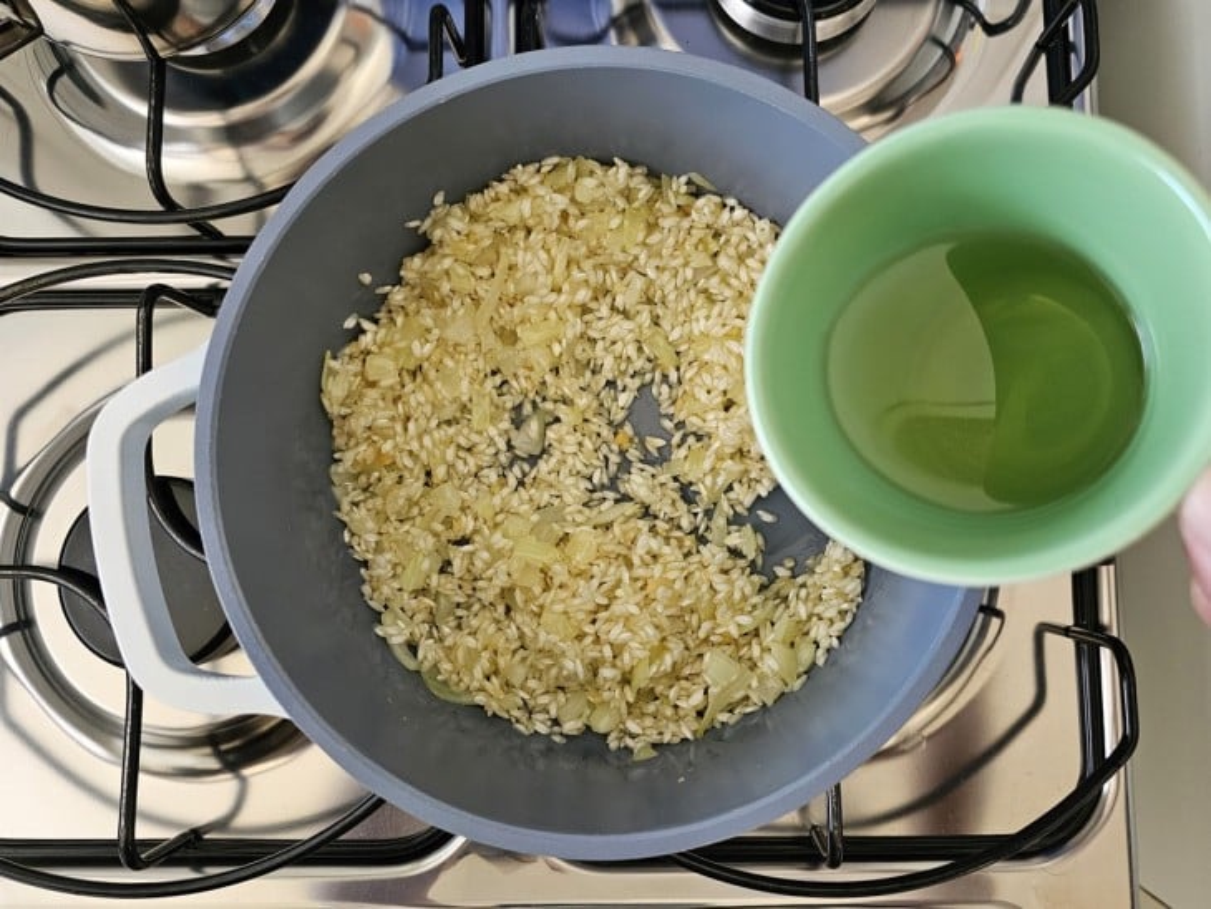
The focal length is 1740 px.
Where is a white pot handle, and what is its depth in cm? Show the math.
Pixel: (136, 549)
Edges: (120, 393), (183, 709)
Size in the image = sqrt((183 - 120)**2 + (709 - 393)**2) = 322 px
Actual size ~ 9.0 cm
Distance from the camera = focal length * actual size / size in the image = 1740 * 9.0 / 322 = 48.6 cm
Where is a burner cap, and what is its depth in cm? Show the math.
Pixel: (176, 589)
Edges: (60, 556), (229, 627)
Size in the image = sqrt((229 - 60)**2 + (627 - 556)**2) = 183 px
Actual size ~ 5.8 cm
Distance from the camera = focal length * actual size / size in the image = 1740 * 5.8 / 183 = 55.1 cm
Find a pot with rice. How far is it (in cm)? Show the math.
Pixel: (526, 473)
Edges: (427, 88), (632, 851)
Size in the image = sqrt((632 - 427)**2 + (851 - 88)**2) = 790 px
Actual size ~ 25.2 cm
Distance from the camera = focal length * actual size / size in the image = 1740 * 25.2 / 790 = 55.5 cm
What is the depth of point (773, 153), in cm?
52.5
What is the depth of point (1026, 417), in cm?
46.0
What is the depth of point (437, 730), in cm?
54.5
